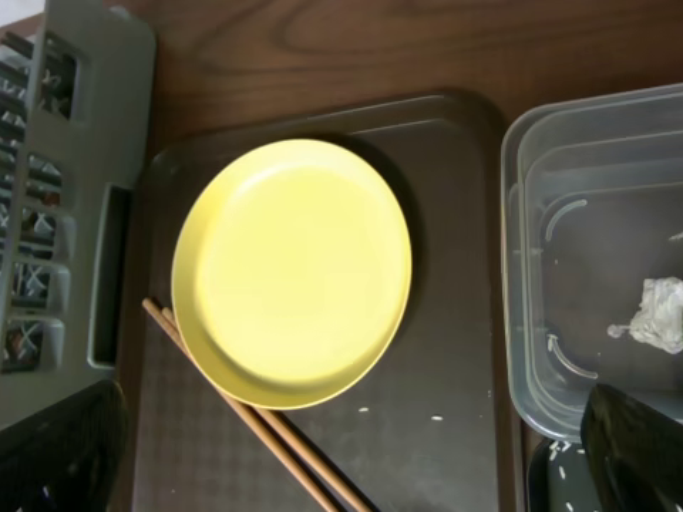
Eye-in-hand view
left or right of the jaws: the brown tray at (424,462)
right
what is distance of the brown tray to the camera
(in millimetres)
around 278 mm
With respect to the gripper, is the yellow plate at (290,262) located on the left or on the right?
left
